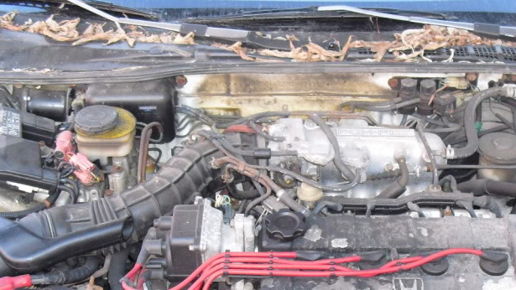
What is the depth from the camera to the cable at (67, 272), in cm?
151.3
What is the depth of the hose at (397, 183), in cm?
153.5
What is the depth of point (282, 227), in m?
1.278
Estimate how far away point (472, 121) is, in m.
1.382
